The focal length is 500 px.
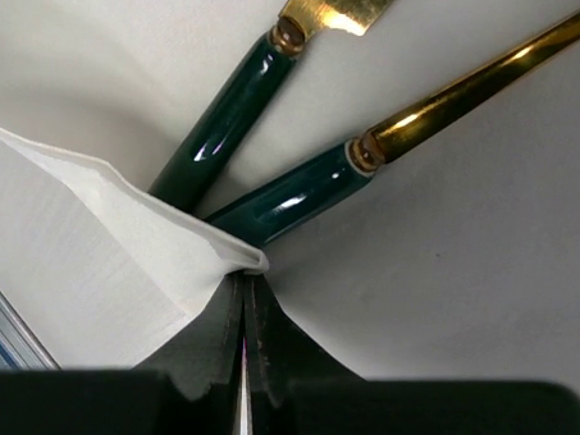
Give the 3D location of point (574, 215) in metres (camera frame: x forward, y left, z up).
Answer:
(0.091, -0.049, 0.000)

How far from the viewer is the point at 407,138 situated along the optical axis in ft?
0.315

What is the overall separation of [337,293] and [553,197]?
0.185 ft

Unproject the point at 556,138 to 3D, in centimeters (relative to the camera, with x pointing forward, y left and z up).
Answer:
(8.6, -4.4, 1.3)

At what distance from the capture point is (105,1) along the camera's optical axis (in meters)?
0.126

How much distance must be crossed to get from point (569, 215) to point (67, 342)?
0.252 m

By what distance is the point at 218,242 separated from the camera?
12.7 cm

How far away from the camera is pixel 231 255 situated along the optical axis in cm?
12.8

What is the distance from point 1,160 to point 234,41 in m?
0.143

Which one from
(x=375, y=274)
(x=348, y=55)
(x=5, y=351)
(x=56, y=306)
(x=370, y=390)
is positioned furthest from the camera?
(x=5, y=351)

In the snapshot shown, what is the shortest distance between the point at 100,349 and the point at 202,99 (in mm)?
168

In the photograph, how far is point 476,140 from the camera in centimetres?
9.3

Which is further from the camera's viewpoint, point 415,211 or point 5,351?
point 5,351

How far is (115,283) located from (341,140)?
0.129 meters

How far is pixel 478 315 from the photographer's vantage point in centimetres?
11.0

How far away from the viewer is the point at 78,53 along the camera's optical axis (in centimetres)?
14.1

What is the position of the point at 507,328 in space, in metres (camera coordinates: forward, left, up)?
(0.108, -0.046, -0.023)

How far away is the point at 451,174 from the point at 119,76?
0.303 ft

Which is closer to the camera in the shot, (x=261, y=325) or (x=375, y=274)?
(x=261, y=325)

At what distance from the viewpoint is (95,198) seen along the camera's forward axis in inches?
5.59

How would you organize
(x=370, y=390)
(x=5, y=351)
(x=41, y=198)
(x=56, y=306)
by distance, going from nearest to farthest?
(x=370, y=390), (x=41, y=198), (x=56, y=306), (x=5, y=351)

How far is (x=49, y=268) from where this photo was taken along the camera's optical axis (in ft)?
0.748

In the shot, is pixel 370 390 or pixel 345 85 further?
pixel 345 85
